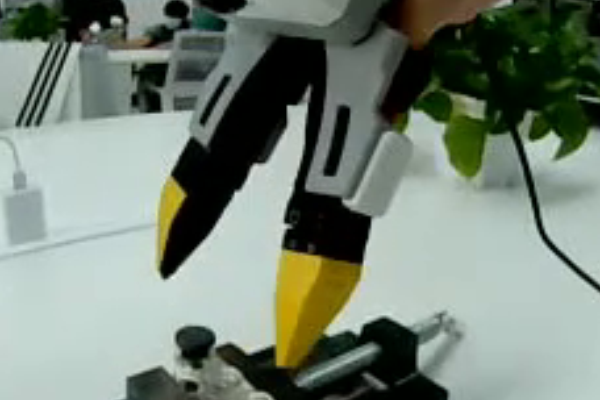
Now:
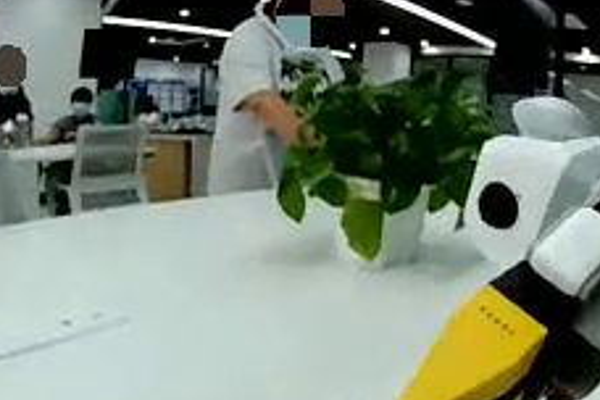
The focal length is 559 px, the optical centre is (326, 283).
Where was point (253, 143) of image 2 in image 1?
hidden
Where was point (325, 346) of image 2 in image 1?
[421, 253]
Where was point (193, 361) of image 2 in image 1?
hidden
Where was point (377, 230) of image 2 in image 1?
[478, 149]
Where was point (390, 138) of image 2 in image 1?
[498, 60]
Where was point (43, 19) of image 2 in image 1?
out of view
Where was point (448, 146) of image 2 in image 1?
[555, 75]
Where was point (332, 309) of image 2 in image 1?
[429, 220]
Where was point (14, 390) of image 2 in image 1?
[106, 268]
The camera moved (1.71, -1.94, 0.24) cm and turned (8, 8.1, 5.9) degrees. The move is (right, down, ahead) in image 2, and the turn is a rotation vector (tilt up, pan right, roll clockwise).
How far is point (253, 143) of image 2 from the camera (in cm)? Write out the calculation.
In image 1: hidden, so can't triangulate
Estimated depth ≈ 167.6 cm
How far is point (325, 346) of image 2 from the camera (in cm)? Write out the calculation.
In image 1: (421, 253)
Lens distortion: small
With the camera's turn undone = (421, 253) rotated by (-8, -8.1, -5.9) degrees = (342, 326)
Shift in y = 326 − 346 = -20 px
Pixels from centre = 326 − 283 = 43 px
Depth = (focal length × move down − pixels from centre × move ahead) ÷ shift = (559 × (-1.94) − 43 × 0.24) ÷ (-20) = (-1084.46 − 10.32) ÷ (-20) = -1094.78 ÷ (-20) = 54.7 cm
